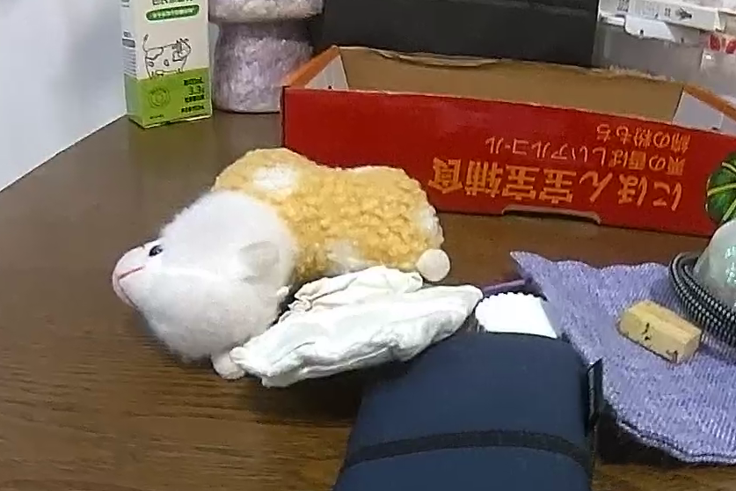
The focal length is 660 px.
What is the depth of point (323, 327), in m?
0.196
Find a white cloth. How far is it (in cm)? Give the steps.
Position in the image: (379, 315)
Endpoints: (242, 345), (480, 293)
Span in the image = √((480 − 242)² + (345 − 293)²) = 244 px
Real span ≈ 7.9 cm
Distance = focal length × real span / span in the image = 660 × 7.9 / 244 = 21.4 cm
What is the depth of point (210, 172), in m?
0.430
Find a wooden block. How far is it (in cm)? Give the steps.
Position in the image: (647, 323)
Endpoints: (624, 311), (695, 349)
Span in the image = √((695 − 624)² + (349 − 311)²) = 81 px
Real span ≈ 3.4 cm
Distance = focal length × real span / span in the image = 660 × 3.4 / 81 = 27.7 cm
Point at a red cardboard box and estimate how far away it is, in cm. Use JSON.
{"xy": [496, 136], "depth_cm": 35.5}
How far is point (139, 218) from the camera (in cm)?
35.1
